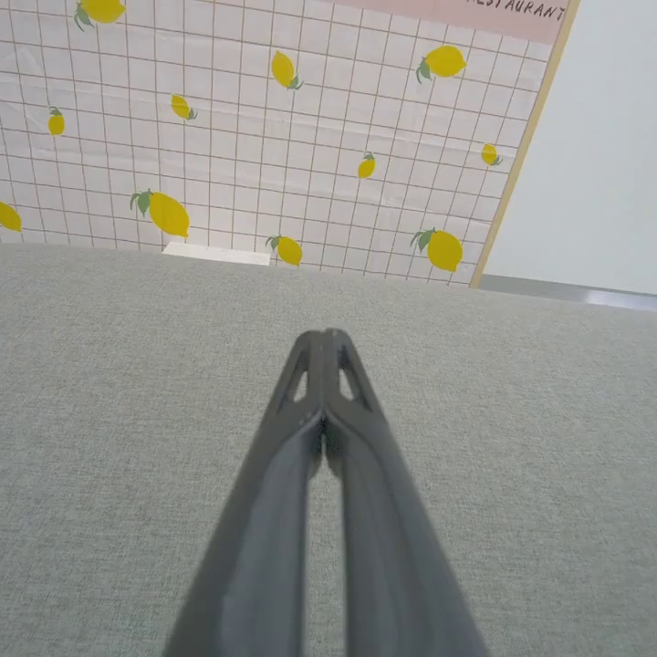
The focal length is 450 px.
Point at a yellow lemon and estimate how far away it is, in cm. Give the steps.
Location: (431, 238)
Endpoints: (423, 230), (457, 264)
Size in the image = √((457 - 423)² + (264 - 230)²) = 48 px
Real size ≈ 11.1 cm
Distance = focal length × real size / size in the image = 450 × 11.1 / 48 = 104.1 cm
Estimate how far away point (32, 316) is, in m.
0.330
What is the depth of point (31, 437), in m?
0.237
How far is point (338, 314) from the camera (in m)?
0.381
